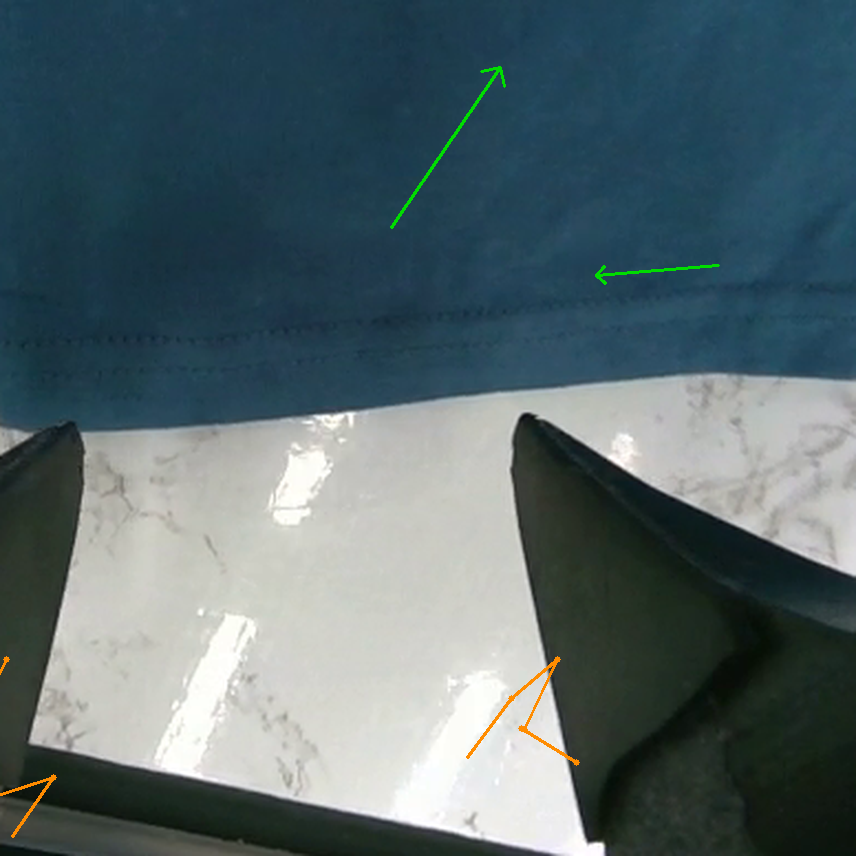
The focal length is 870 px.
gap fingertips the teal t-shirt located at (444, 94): 67 mm
